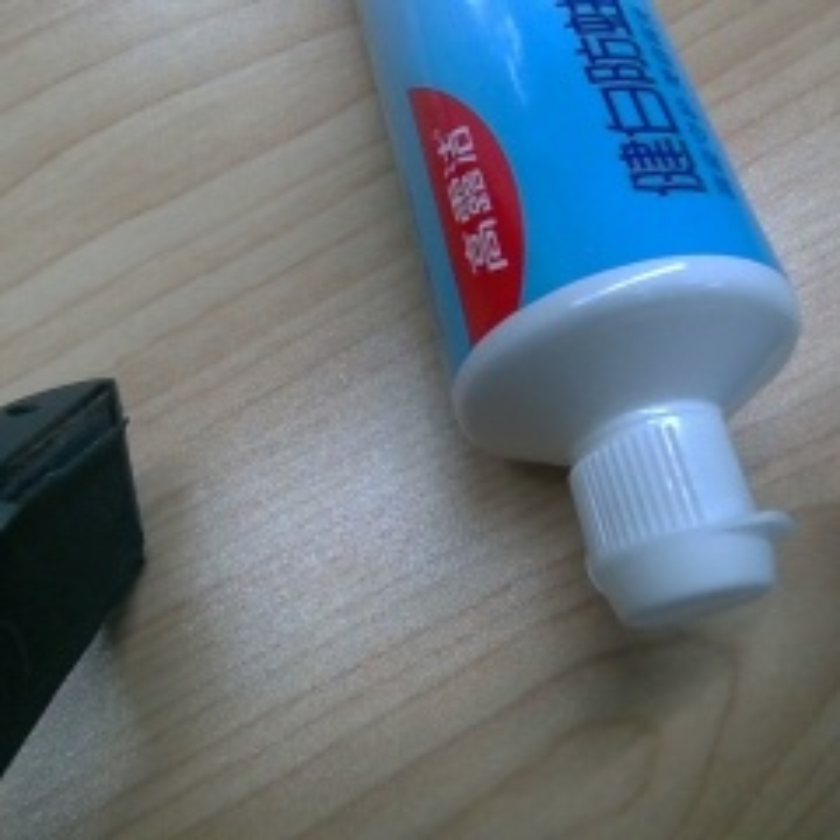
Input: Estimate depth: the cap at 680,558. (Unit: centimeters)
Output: 6.9
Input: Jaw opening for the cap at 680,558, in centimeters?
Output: 1.5
